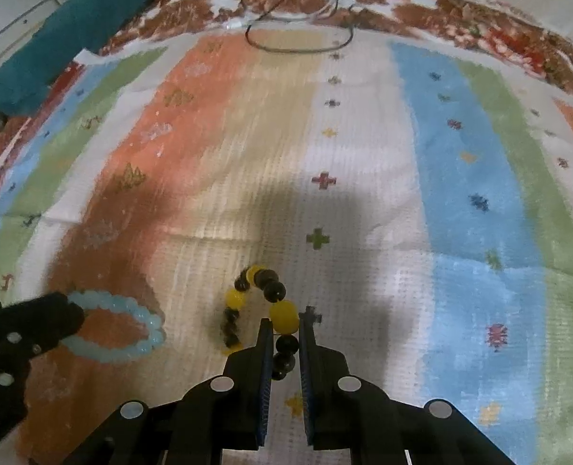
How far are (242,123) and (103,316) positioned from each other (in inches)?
8.84

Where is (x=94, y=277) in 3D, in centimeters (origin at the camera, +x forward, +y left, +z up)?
(20.6, 16.1, -3.4)

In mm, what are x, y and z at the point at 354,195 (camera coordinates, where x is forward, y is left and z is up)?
(230, -55, 30)

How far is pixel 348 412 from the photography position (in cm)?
6.7

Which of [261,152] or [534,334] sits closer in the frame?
[534,334]

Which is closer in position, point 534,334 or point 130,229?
point 534,334

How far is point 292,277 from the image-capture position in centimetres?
19.9

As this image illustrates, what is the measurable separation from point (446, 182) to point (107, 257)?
303 mm

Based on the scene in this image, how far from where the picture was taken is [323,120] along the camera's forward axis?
0.28m

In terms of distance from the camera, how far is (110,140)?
0.30 meters

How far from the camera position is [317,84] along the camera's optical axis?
0.32m

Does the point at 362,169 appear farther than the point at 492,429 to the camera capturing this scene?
Yes

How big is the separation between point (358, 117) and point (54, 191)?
35.8 cm

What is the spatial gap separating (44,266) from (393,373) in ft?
1.03

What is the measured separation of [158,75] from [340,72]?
0.26 m

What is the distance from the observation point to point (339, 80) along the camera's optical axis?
0.32 m

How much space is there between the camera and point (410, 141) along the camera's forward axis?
261 millimetres

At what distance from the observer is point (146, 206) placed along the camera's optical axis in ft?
0.80

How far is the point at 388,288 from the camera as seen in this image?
0.19 metres

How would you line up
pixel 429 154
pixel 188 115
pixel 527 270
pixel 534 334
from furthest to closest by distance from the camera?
pixel 188 115
pixel 429 154
pixel 527 270
pixel 534 334

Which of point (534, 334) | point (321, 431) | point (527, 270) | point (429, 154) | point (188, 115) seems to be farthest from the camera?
point (188, 115)

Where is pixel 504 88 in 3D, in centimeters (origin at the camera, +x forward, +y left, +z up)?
(33.7, -35.2, 24.7)

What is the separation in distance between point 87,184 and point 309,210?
23.8 cm
